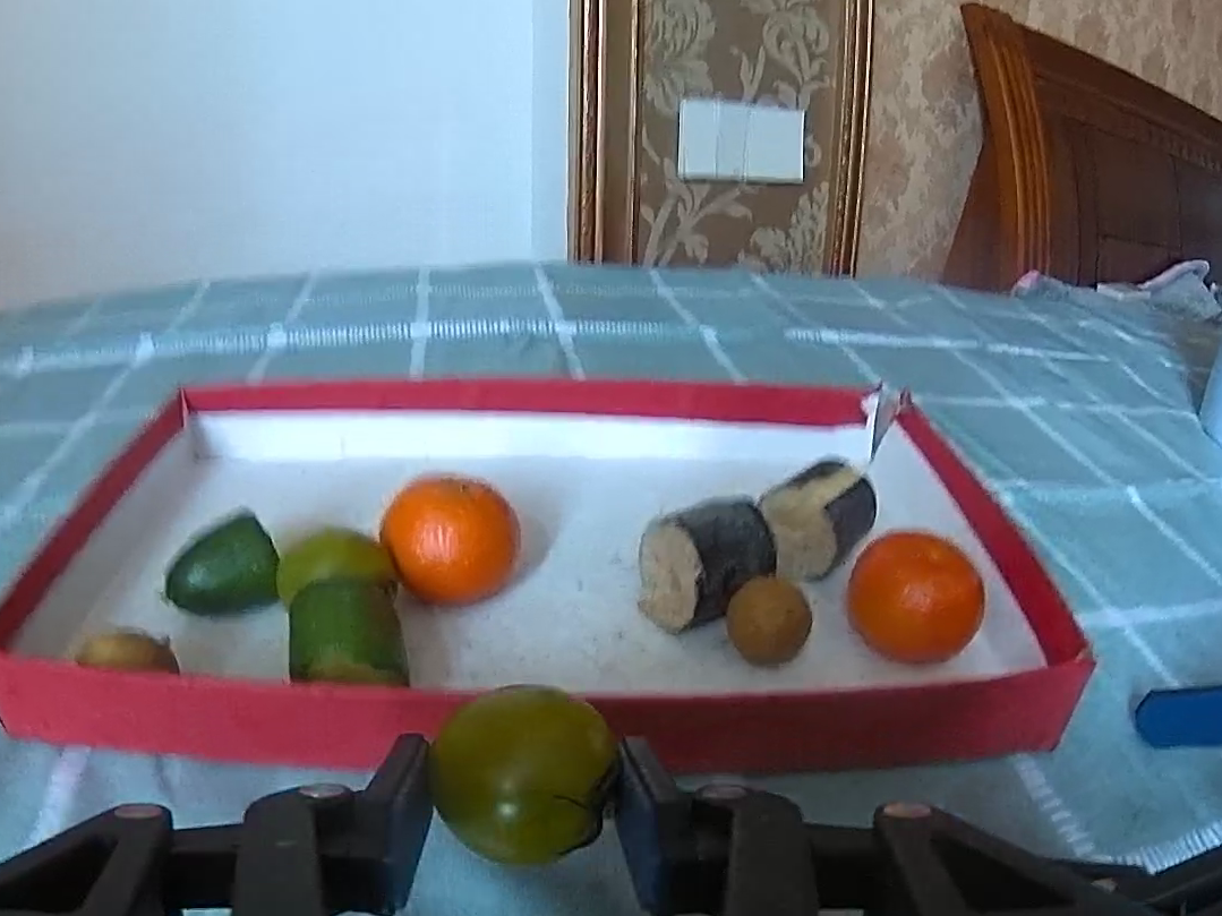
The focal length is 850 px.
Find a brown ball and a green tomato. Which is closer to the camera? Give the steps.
Brown ball: pixel (766, 616), depth ≈ 23.9 cm
Green tomato: pixel (521, 764), depth ≈ 13.3 cm
Comparison: 13.3 < 23.9
Answer: green tomato
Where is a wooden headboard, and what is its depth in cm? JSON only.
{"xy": [1100, 177], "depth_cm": 103.0}
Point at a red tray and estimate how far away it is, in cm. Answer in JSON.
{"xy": [590, 458], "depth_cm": 35.8}
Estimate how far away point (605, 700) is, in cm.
18.8
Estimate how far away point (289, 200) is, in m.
0.821
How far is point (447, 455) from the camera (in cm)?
35.9
